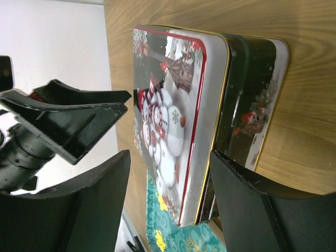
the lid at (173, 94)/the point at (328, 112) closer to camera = The point at (328, 112).
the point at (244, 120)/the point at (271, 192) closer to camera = The point at (271, 192).
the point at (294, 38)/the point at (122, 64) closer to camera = The point at (294, 38).
